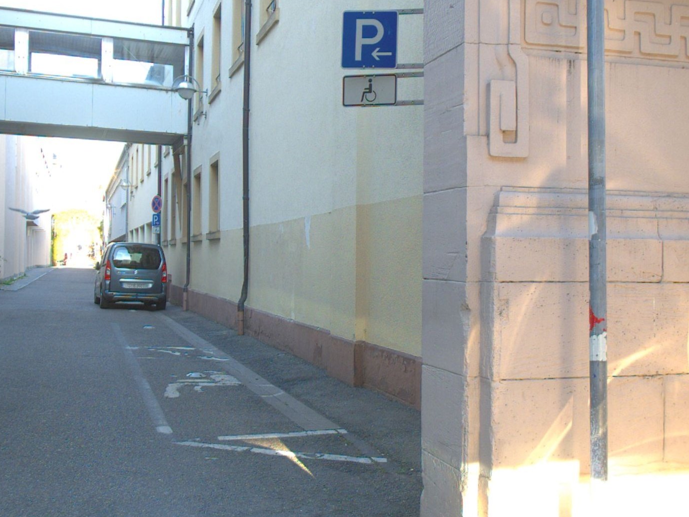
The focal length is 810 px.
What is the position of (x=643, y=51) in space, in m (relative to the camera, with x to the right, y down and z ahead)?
(1.22, -0.80, 3.31)

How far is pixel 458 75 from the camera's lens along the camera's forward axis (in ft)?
10.5

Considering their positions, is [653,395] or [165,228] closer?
[653,395]

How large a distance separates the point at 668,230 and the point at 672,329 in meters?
0.37

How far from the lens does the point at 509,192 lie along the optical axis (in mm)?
3101

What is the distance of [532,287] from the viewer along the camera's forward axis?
120 inches

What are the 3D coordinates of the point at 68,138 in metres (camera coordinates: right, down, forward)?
(-7.72, -3.20, 22.24)

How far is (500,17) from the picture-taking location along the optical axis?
311cm

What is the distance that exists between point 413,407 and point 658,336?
12.3 ft

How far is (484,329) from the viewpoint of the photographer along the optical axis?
3.08 meters

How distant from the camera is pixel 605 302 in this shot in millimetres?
2945

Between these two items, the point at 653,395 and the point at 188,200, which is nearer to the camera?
the point at 653,395

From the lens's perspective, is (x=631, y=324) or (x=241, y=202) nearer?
(x=631, y=324)

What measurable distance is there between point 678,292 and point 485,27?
125 cm

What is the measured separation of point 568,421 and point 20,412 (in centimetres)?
510

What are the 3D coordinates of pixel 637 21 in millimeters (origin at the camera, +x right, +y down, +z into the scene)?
(1187, -918, 3299)

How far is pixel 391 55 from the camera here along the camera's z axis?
231 inches

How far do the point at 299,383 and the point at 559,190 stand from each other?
574 centimetres

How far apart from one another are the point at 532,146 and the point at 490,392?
0.91 metres

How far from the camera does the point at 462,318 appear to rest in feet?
10.4

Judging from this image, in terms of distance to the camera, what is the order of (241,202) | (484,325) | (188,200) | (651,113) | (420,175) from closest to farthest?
(484,325), (651,113), (420,175), (241,202), (188,200)

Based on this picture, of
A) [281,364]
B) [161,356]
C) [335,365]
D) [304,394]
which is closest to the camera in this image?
[304,394]

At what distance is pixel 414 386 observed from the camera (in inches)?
270
